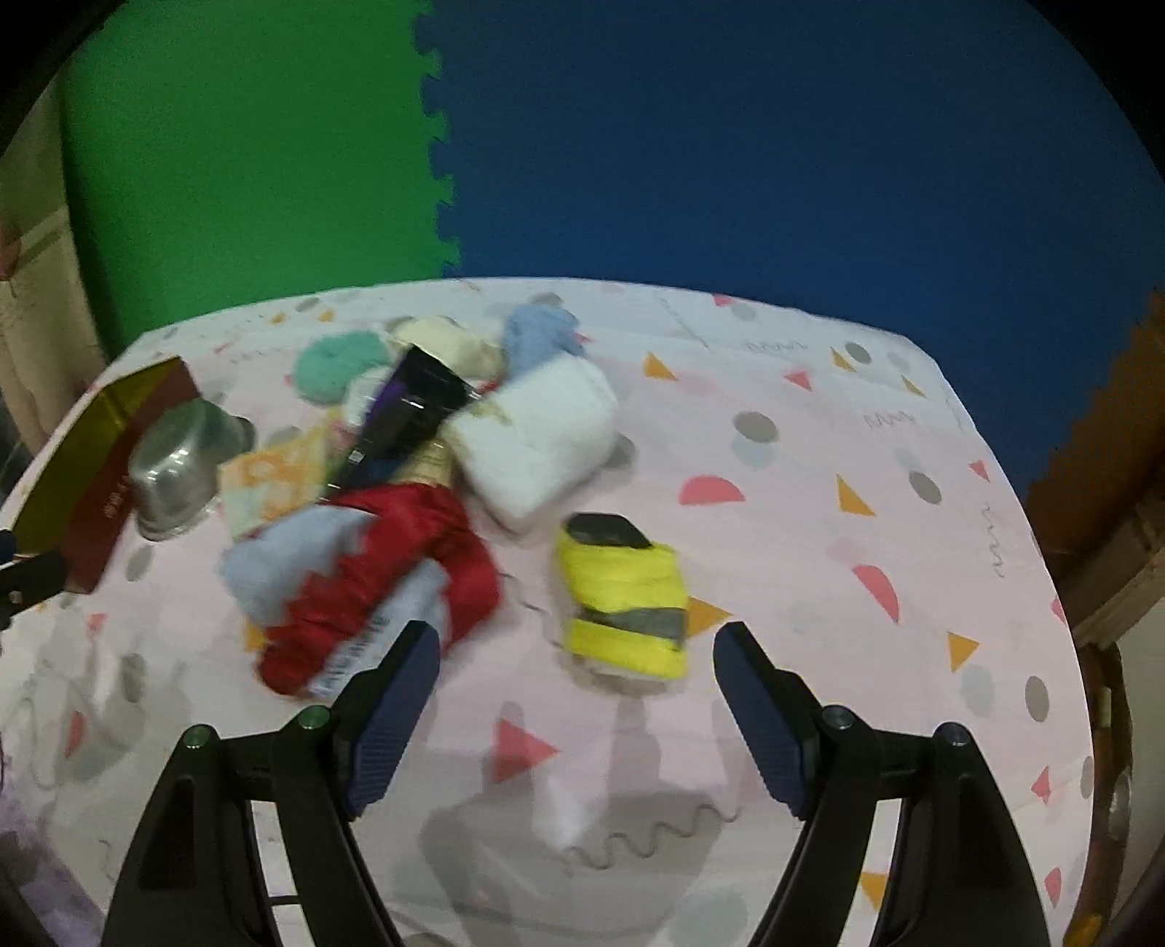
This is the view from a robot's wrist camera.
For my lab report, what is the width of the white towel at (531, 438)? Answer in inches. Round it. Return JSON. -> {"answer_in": 3}
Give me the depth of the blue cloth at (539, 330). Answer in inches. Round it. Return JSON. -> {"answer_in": 10}
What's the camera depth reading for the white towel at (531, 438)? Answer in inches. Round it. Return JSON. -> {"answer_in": 8}
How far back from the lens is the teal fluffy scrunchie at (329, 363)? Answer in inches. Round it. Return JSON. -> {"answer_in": 11}
